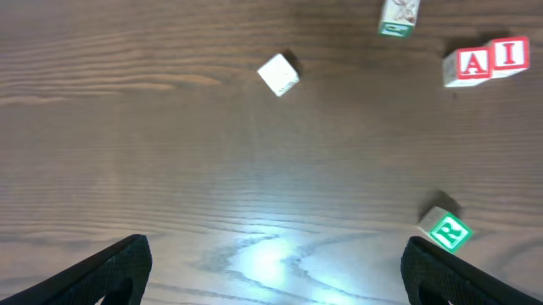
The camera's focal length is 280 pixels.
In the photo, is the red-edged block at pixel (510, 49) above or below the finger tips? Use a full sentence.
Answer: The red-edged block at pixel (510, 49) appears above the finger tips in the photo.
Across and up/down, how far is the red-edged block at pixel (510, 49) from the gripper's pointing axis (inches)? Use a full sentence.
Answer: Aligning the claw with the red-edged block at pixel (510, 49) in the gripper's frame takes 8.6 in to the right and 1.8 in up.
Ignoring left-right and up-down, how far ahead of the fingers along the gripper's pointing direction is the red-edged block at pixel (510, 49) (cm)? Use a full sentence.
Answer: Depth-wise, along the approach, the red-edged block at pixel (510, 49) lies in front of the fingers by 19.7 cm.
